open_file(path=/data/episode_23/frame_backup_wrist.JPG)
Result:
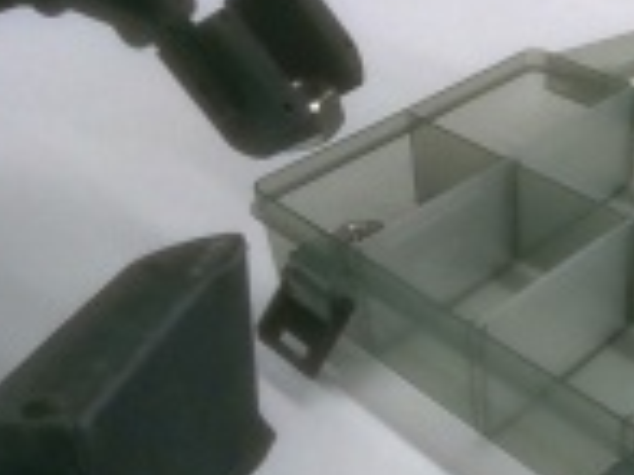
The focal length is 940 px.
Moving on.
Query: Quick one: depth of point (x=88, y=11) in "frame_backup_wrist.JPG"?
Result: About 0.228 m.
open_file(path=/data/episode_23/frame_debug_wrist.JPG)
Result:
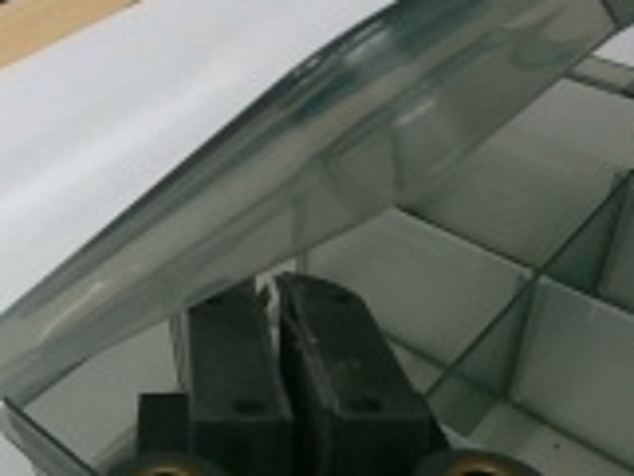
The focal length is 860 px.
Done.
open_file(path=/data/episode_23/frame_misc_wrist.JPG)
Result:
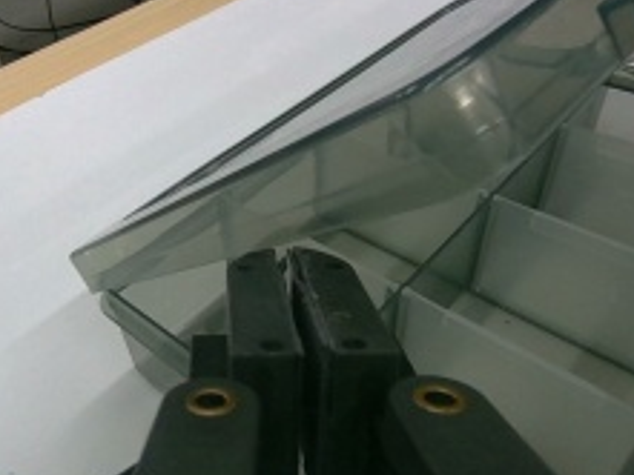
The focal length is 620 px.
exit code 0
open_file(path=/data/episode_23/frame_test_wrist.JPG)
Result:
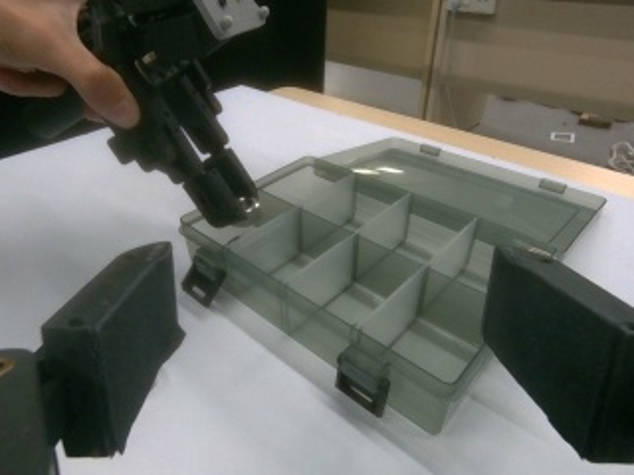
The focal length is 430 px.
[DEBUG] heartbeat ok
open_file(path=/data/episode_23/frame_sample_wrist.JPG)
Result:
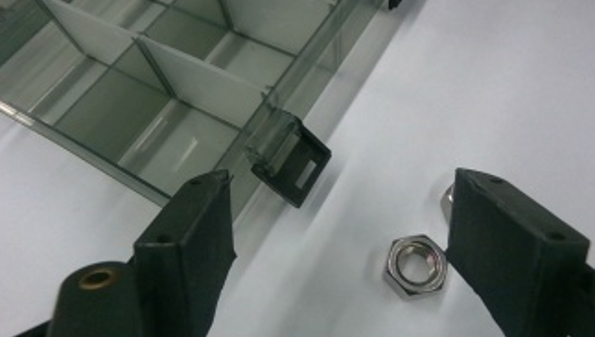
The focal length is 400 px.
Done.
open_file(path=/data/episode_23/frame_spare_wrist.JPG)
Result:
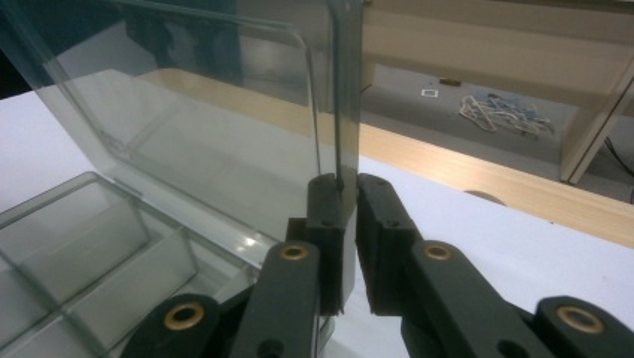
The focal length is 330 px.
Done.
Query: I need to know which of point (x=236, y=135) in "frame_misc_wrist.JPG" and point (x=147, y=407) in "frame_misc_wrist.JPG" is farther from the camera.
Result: Point (x=236, y=135) in "frame_misc_wrist.JPG" lies farther out.
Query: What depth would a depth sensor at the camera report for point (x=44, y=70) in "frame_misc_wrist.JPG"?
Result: About 0.392 m.
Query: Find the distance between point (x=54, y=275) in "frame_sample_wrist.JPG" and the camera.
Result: The camera is 0.165 m from point (x=54, y=275) in "frame_sample_wrist.JPG".
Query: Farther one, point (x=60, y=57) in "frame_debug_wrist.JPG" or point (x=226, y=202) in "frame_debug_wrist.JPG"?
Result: Point (x=60, y=57) in "frame_debug_wrist.JPG".
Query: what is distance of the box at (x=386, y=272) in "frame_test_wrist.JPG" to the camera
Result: Somewhere near 0.263 m.
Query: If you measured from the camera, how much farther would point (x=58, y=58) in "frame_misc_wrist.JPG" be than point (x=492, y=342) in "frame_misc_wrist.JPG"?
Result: Approximately 0.252 m.
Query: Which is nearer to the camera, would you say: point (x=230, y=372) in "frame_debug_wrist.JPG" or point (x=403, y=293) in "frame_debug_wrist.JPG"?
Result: Point (x=230, y=372) in "frame_debug_wrist.JPG".
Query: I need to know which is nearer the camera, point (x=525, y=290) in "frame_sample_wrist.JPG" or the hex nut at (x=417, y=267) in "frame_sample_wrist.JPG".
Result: It looks like point (x=525, y=290) in "frame_sample_wrist.JPG" is nearer.
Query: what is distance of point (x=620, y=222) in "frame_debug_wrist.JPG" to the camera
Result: Depth: 0.229 m.
